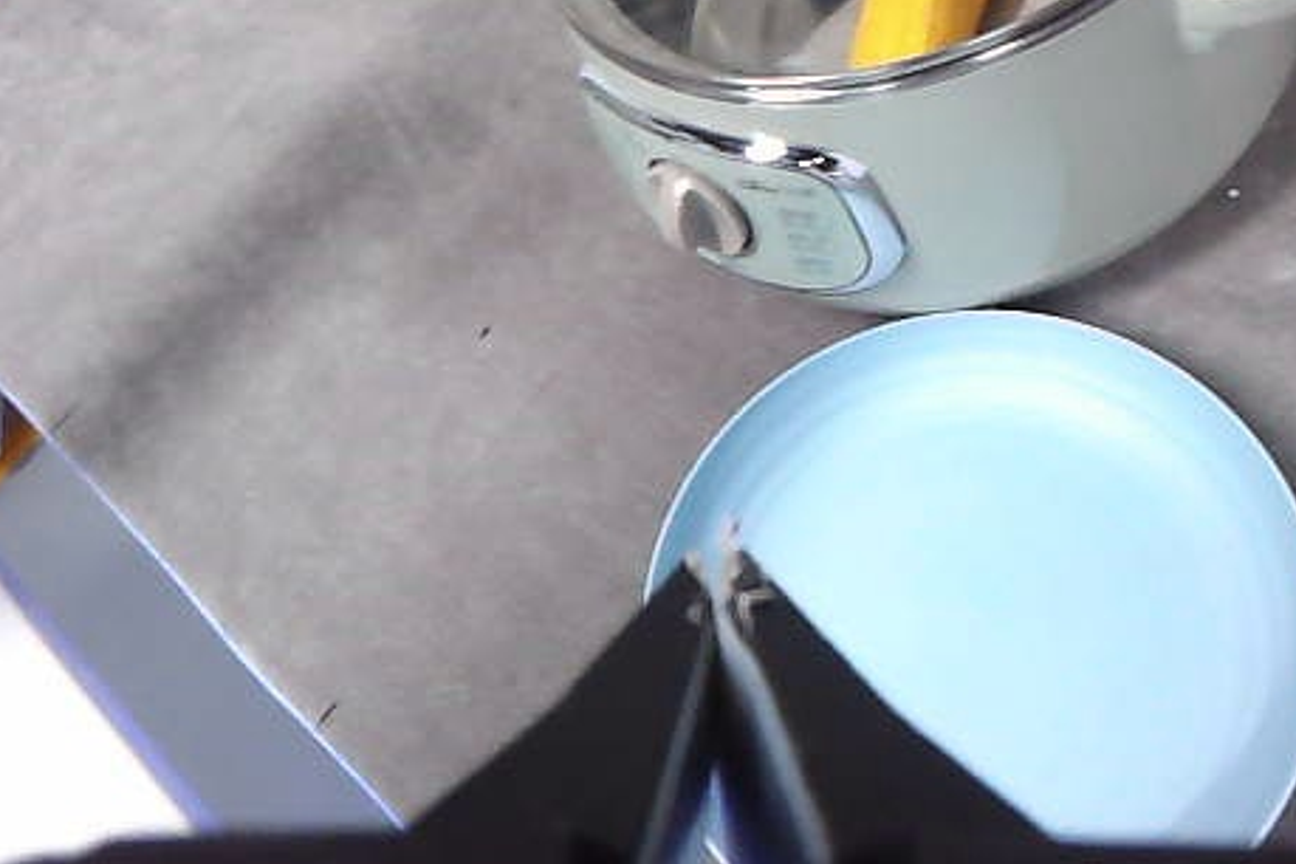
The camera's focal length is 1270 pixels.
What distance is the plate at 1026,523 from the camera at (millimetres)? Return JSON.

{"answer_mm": 397}

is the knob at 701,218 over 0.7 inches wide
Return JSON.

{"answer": true}

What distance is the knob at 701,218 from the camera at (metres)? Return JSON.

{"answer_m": 0.397}

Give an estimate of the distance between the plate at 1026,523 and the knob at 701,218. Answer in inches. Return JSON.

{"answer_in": 5.5}

